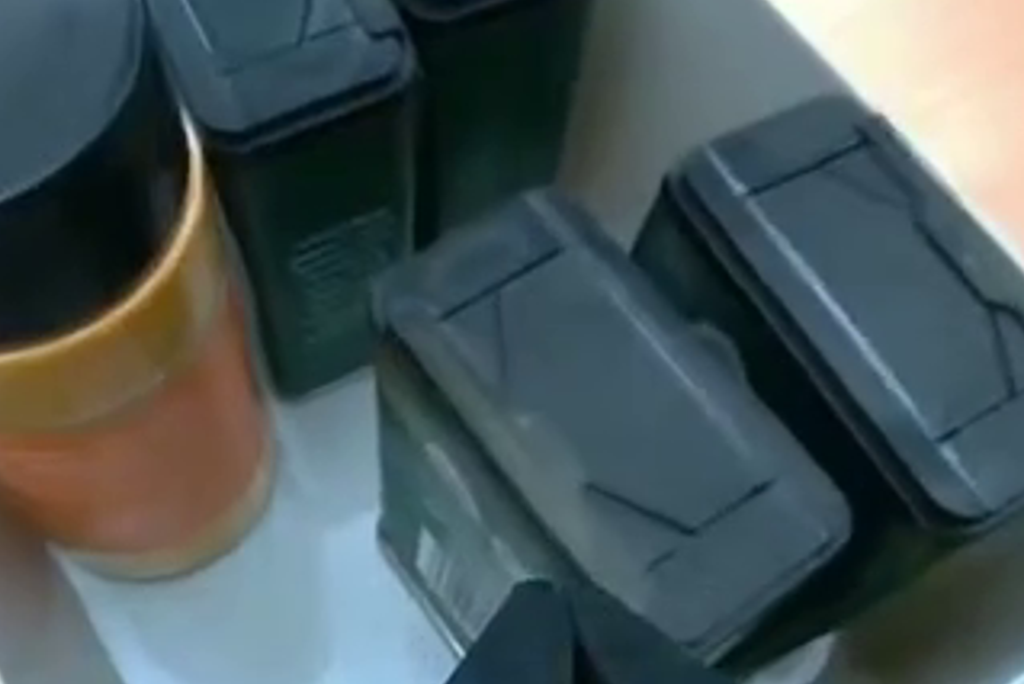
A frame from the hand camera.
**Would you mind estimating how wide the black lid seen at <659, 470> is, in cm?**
2.9cm

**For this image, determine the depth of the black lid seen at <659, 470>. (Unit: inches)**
4.5in

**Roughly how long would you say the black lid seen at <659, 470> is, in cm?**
5.7cm

